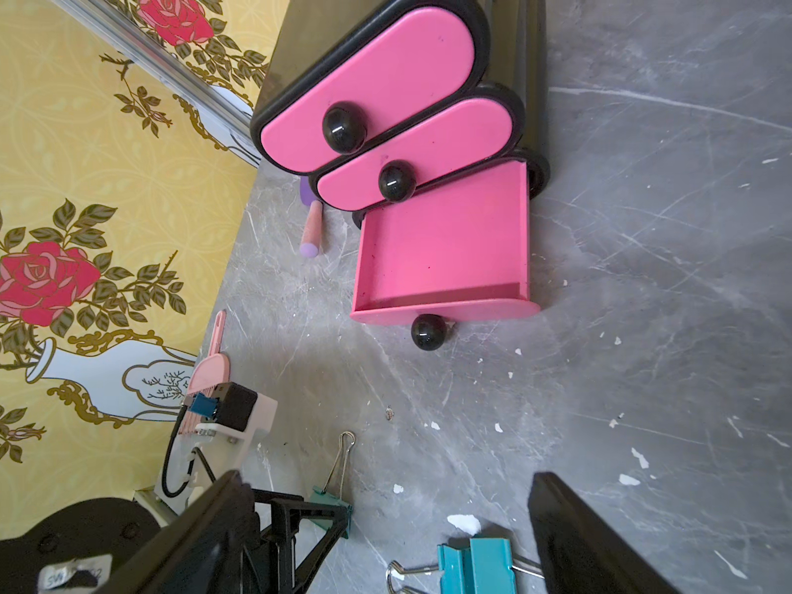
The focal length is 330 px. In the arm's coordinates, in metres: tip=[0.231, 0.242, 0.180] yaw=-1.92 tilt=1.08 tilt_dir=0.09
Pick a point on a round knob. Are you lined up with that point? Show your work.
Round knob: at (344, 128)
Where the gripper would land if lowered vertically: (553, 485)
Gap right in the picture ≈ -0.047 m
Gap up in the picture ≈ 0.195 m
Picture right, in the arm's axes = (cos(yaw), sin(yaw)) = (cos(-1.92), sin(-1.92)) = (-0.342, -0.940)
Picture up, in the arm's axes = (-sin(yaw), cos(yaw)) = (0.940, -0.342)
Move = gap right × picture right + gap up × picture up = -0.047 × (-0.342, -0.940) + 0.195 × (0.940, -0.342) = (0.199, -0.023) m
New position = tip + move = (0.231, 0.242) + (0.199, -0.023) = (0.430, 0.219) m
Distance to move = √(0.199² + (-0.023)²) = 0.200 m
Lined up (within 0.02 m)? 0.200 ≥ 0.02, so no
